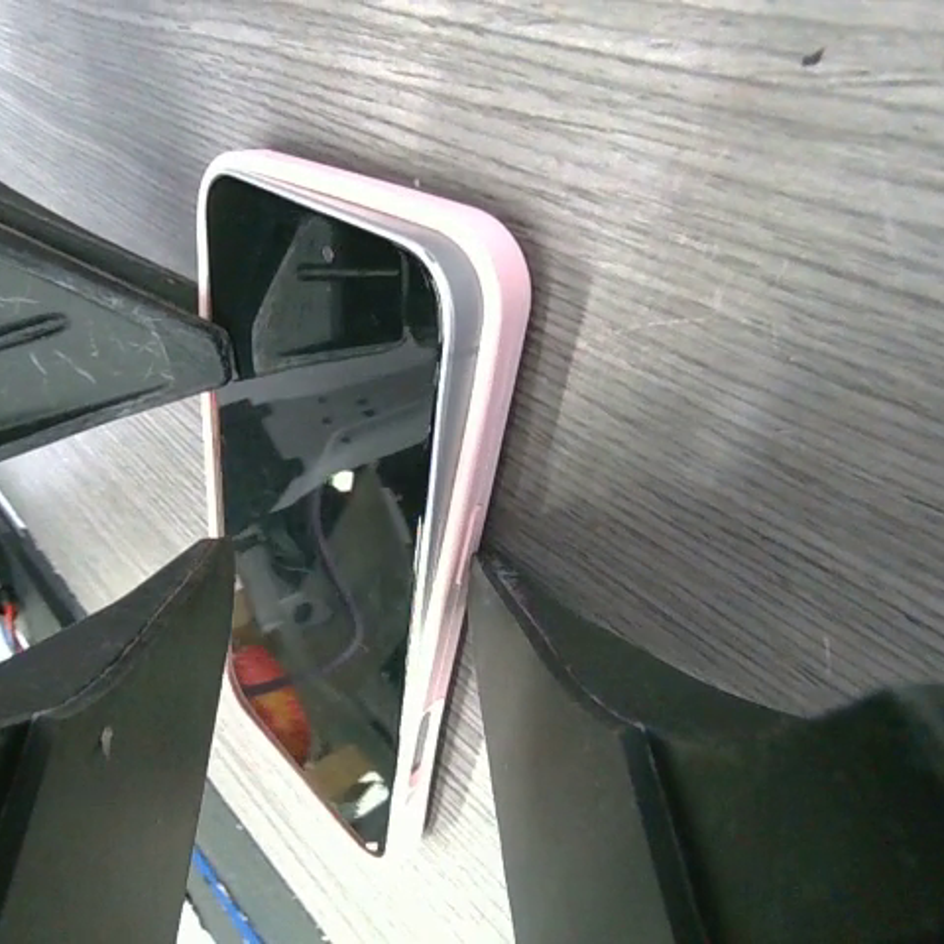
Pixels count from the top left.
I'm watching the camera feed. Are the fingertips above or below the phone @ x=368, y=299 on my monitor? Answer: In the picture, the fingertips are below the phone @ x=368, y=299.
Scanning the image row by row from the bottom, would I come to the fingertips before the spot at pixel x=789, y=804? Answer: No.
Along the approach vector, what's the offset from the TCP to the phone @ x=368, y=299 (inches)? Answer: About 1.2 inches, forward only.
